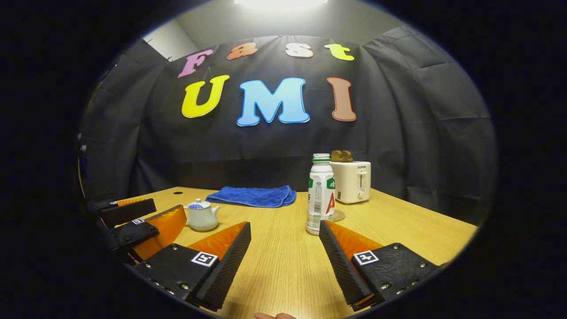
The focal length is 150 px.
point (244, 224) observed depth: 0.138 meters
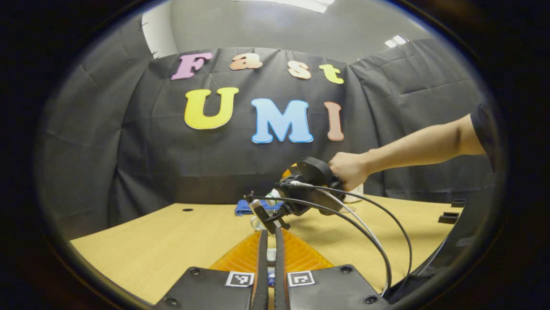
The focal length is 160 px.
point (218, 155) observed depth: 0.815 meters
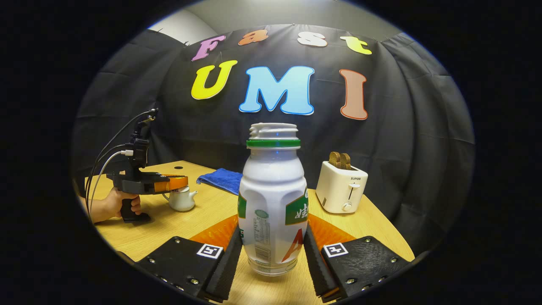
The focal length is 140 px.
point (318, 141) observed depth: 0.560 meters
